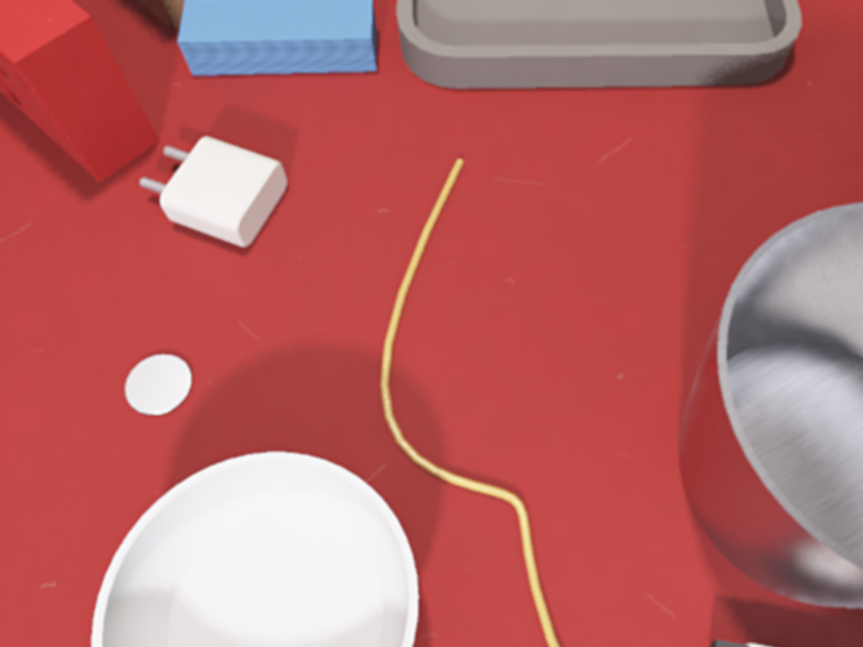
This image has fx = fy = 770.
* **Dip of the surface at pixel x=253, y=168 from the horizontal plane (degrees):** 1
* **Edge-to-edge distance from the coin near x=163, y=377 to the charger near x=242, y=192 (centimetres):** 5.6
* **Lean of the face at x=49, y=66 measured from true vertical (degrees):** 0
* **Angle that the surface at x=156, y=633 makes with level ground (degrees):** 46
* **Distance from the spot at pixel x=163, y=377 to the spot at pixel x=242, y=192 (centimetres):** 8.4
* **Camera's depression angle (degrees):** 63
